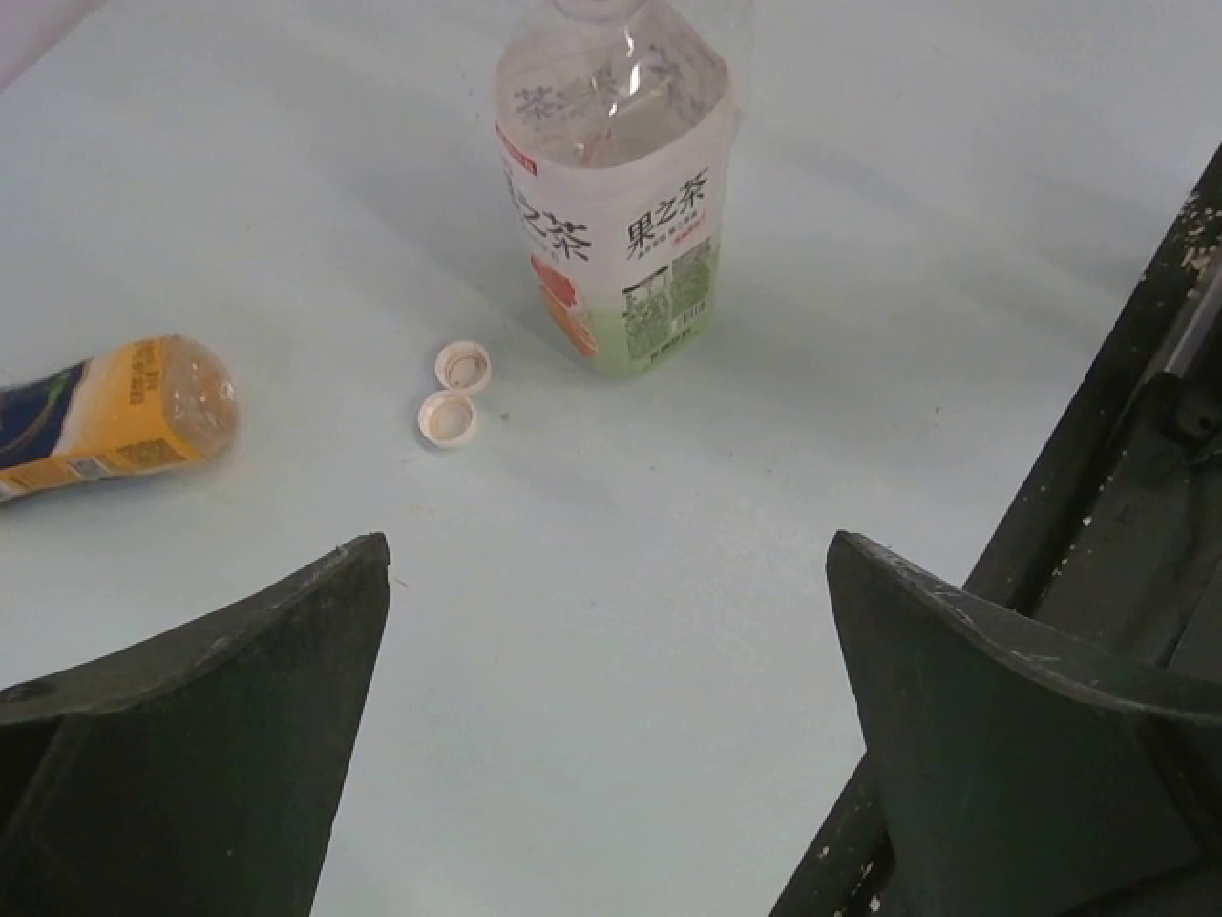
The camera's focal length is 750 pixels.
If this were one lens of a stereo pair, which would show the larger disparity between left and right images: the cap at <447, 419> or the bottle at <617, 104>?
the bottle

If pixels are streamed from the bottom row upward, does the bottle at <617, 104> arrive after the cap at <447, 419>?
yes

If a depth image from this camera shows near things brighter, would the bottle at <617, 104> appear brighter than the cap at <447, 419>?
yes

